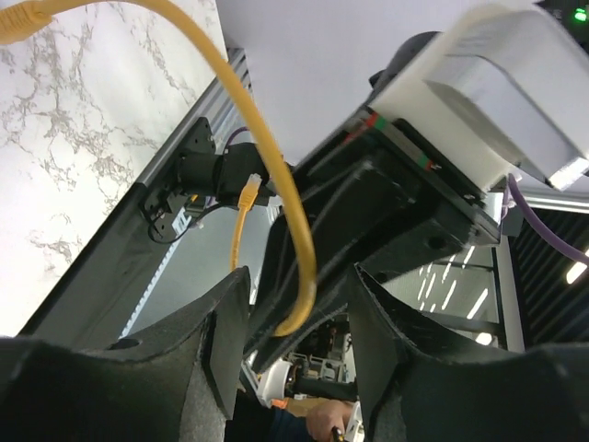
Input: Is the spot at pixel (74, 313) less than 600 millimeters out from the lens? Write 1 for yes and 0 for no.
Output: 1
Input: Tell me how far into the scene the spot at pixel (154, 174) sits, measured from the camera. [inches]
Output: 18.4 inches
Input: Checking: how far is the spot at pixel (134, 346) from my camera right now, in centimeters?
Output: 6.5 centimeters
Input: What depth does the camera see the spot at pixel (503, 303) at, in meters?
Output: 3.557 meters
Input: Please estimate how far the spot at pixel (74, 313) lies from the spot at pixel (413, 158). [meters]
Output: 0.383 meters
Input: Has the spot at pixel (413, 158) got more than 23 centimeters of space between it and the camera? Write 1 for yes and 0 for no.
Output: 0
